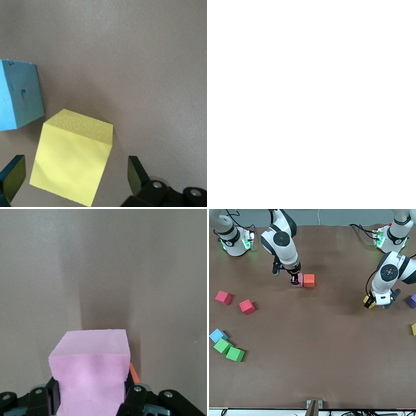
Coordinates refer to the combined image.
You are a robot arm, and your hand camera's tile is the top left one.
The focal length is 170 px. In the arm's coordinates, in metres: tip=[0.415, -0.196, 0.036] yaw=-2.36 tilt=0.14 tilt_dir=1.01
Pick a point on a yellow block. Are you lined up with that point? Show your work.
Yellow block: pixel (73, 164)
Going straight down, the gripper lands at: (76, 166)
Error right in the image ≈ 0.001 m
Error up in the image ≈ 0.012 m
Image right, in the arm's axes = (cos(yaw), sin(yaw)) = (cos(-2.36), sin(-2.36)) = (-0.710, -0.704)
Image up, in the arm's axes = (-sin(yaw), cos(yaw)) = (0.704, -0.710)
Move = error right × image right + error up × image up = 0.001 × (-0.710, -0.704) + 0.012 × (0.704, -0.710) = (0.008, -0.009) m
New position = tip + move = (0.415, -0.196) + (0.008, -0.009) = (0.423, -0.205) m
Distance to move = √(0.008² + (-0.009)²) = 0.012 m
Lined up (within 0.02 m)? 0.012 < 0.02, so yes
